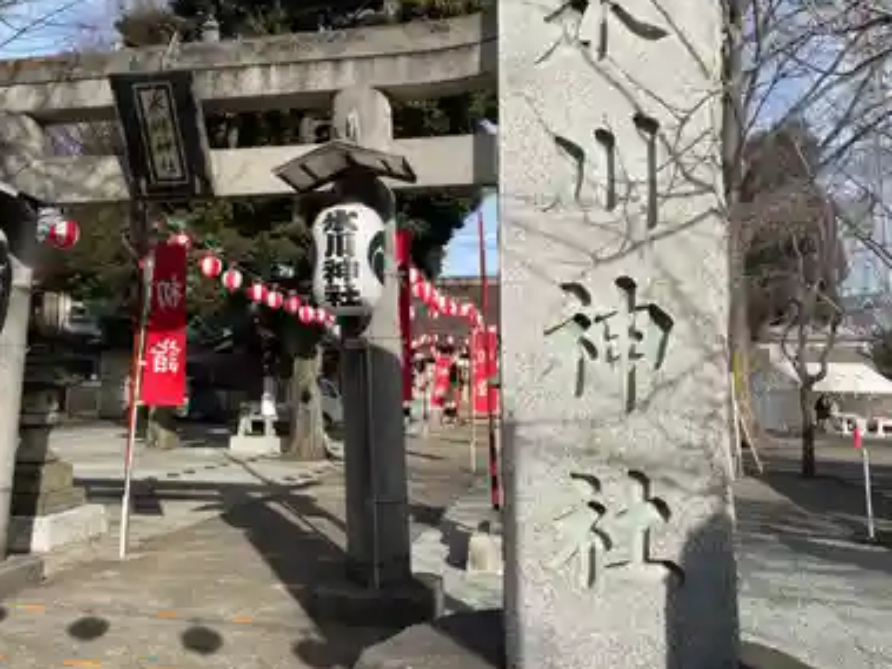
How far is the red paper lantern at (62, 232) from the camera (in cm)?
921.1
